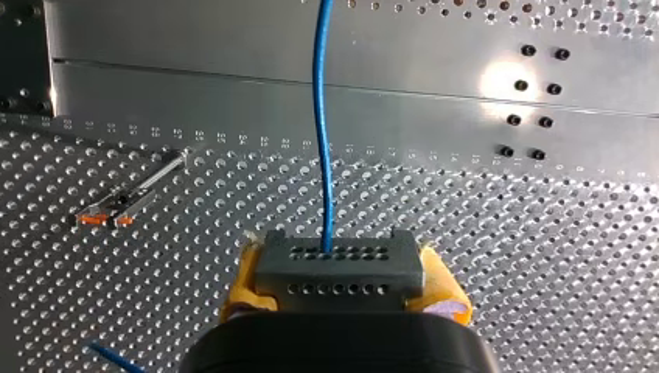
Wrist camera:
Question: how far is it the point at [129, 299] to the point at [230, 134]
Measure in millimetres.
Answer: 208 mm

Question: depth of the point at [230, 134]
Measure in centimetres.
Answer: 43.4 cm

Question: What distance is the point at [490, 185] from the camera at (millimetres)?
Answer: 454 mm

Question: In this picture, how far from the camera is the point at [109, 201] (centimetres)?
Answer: 32.3 cm

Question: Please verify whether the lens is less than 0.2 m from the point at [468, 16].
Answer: no

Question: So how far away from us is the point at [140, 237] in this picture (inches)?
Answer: 18.3 in

